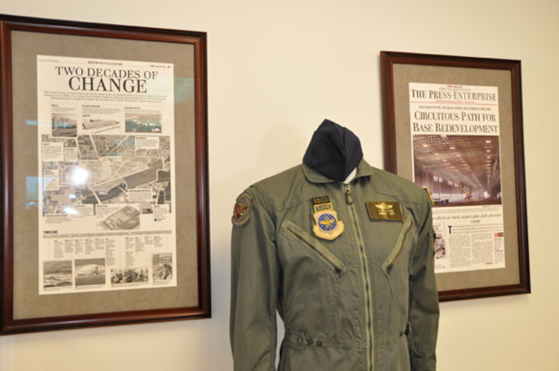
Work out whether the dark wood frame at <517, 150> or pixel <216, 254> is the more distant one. The dark wood frame at <517, 150> is further.
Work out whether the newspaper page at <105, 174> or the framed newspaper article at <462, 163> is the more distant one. The framed newspaper article is further.
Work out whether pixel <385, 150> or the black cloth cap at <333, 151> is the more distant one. Pixel <385, 150> is further.
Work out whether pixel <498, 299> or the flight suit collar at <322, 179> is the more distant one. Pixel <498, 299> is further.
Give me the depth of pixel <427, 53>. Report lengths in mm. 1858 millimetres from the camera.
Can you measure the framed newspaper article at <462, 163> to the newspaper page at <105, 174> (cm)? Around 100.9 centimetres.
